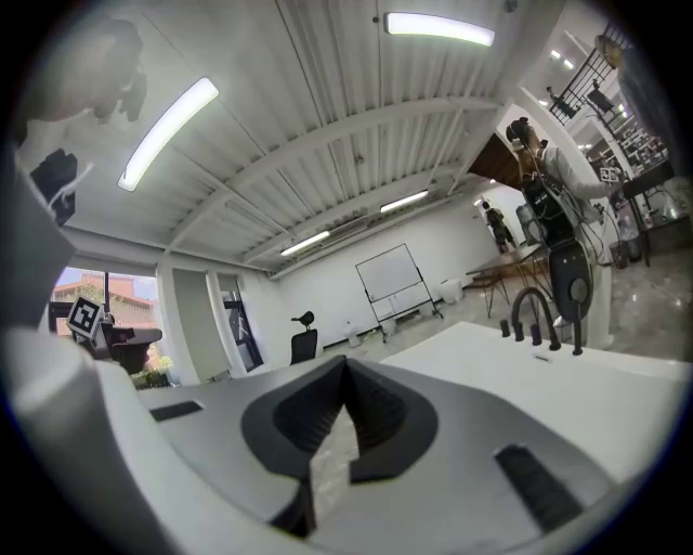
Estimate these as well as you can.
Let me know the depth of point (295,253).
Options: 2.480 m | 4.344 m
4.344 m
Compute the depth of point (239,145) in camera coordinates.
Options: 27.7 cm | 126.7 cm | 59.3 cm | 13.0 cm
126.7 cm
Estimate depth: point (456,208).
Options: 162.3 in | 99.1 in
162.3 in
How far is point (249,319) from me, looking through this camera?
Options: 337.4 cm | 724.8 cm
337.4 cm
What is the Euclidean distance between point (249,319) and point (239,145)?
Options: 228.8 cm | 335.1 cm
335.1 cm
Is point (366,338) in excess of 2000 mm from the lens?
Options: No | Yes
Yes
